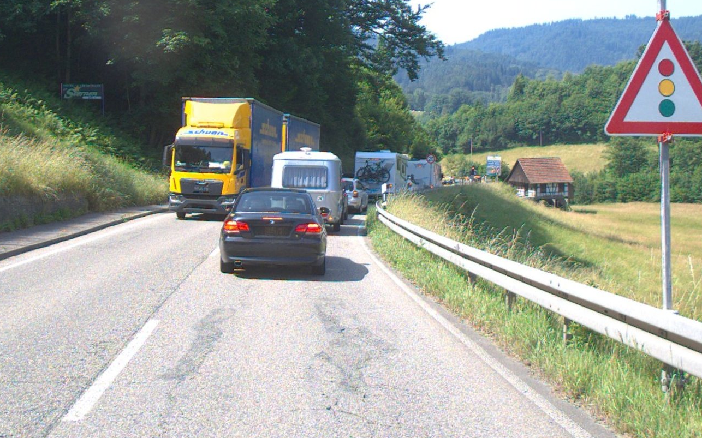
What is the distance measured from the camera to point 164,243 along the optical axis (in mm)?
19830

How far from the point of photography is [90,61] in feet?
177

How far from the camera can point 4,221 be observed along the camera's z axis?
20.6 meters

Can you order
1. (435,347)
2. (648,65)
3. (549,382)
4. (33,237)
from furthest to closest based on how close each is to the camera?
1. (33,237)
2. (435,347)
3. (549,382)
4. (648,65)

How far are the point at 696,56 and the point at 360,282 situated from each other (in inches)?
315

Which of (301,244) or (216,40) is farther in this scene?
(216,40)

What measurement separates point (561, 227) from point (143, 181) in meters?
42.0

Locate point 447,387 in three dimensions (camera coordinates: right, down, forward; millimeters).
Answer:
(735, 1224, 6861)

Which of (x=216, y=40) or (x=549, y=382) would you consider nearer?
(x=549, y=382)

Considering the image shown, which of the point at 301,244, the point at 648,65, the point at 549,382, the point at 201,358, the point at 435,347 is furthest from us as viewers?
the point at 301,244

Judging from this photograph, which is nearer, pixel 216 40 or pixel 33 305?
pixel 33 305

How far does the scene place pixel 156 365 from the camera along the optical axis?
718 centimetres

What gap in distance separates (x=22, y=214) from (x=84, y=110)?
21765 mm

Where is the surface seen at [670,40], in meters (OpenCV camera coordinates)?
(2.04, -1.09, 5.77)

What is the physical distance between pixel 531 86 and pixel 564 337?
281cm

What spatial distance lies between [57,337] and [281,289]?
14.5 ft

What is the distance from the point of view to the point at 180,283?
12.7 m

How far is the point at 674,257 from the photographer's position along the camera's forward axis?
228ft

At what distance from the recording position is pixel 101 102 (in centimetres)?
4823

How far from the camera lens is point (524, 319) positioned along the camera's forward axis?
8461mm

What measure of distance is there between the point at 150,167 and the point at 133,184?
22.5 ft

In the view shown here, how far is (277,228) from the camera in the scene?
538 inches

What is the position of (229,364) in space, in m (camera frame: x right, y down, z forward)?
(-1.00, 1.14, 7.25)
